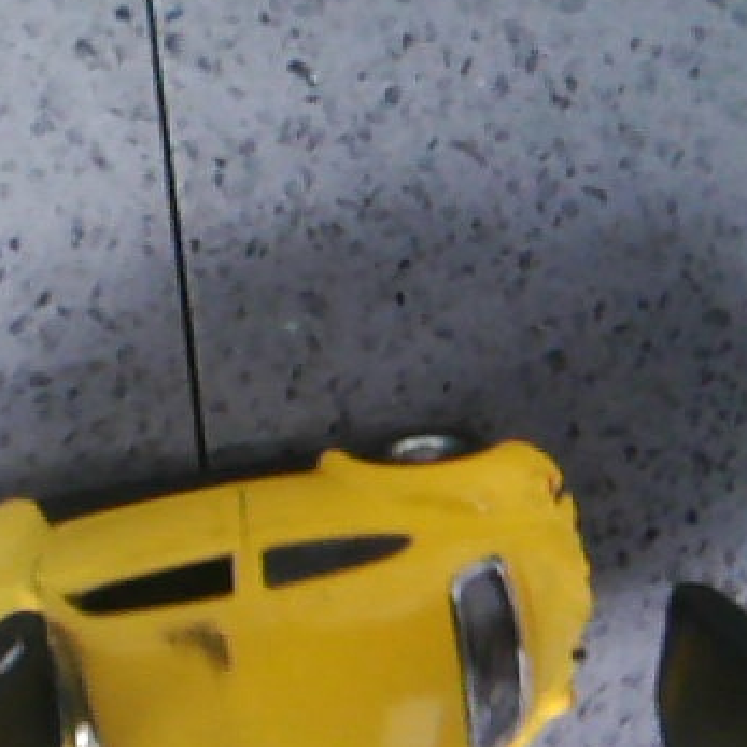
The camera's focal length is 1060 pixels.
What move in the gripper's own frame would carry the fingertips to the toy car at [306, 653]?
left 0.8 cm / up 0.4 cm / back 0.1 cm
